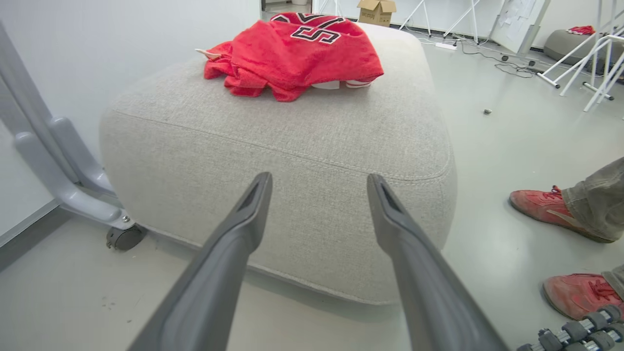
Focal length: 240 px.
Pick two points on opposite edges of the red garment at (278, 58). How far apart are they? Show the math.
Physical size ≈ 24.5 cm
Endpoints: (204, 77), (367, 37)
Size in the image = √((367 − 204)² + (77 − 37)²) = 168 px
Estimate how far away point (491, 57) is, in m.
2.27
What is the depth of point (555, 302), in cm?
47.3
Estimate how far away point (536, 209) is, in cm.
68.2
